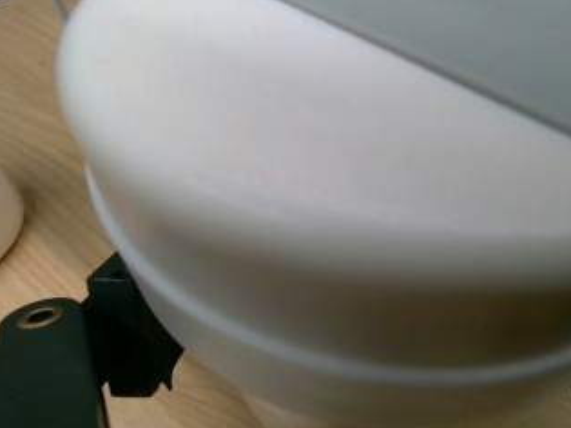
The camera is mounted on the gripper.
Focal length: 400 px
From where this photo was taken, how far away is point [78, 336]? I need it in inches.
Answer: approximately 2.6in
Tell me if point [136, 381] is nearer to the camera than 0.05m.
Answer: no
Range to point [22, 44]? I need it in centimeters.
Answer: approximately 37.0cm
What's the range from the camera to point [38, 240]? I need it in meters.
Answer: approximately 0.219m
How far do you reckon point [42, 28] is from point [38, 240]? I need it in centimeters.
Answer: approximately 27.4cm
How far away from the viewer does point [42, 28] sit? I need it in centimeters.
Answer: approximately 39.0cm
